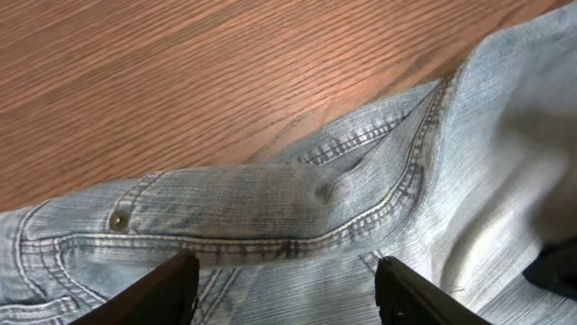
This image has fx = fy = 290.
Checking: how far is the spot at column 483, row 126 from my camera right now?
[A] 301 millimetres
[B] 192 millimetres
B

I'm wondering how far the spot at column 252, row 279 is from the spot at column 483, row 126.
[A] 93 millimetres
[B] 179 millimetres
B

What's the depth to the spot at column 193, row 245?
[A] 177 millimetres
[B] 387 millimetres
A

